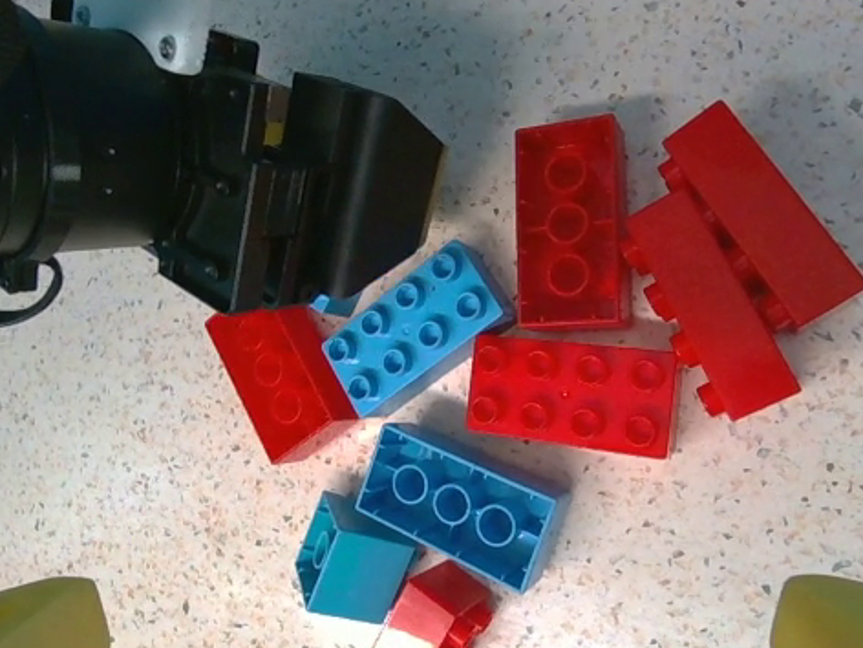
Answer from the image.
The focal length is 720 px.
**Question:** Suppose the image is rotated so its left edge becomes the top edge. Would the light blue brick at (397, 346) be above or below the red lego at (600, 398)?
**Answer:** above

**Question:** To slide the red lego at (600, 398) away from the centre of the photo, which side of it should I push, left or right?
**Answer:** left

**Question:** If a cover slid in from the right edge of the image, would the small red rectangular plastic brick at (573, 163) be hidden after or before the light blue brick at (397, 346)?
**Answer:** before

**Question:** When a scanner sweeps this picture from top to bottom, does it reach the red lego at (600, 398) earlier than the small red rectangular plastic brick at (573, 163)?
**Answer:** no

